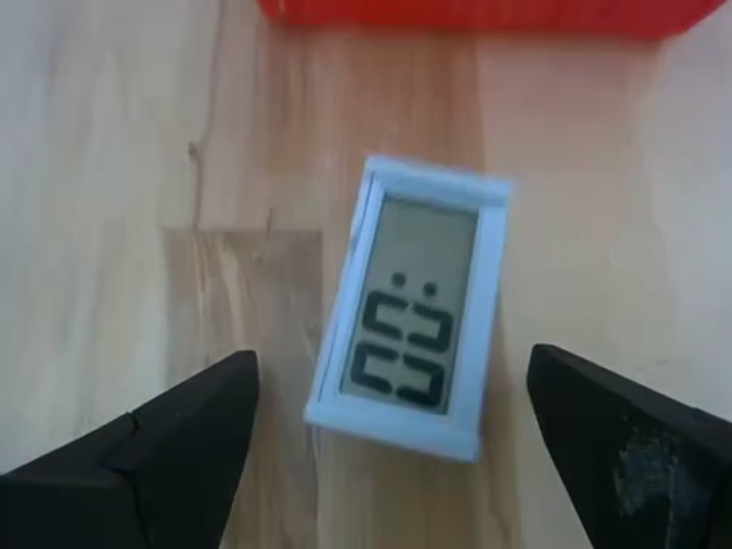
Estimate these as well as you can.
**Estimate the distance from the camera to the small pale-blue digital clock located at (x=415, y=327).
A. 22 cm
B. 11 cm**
B. 11 cm

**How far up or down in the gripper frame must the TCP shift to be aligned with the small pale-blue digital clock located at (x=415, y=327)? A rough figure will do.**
1 cm up.

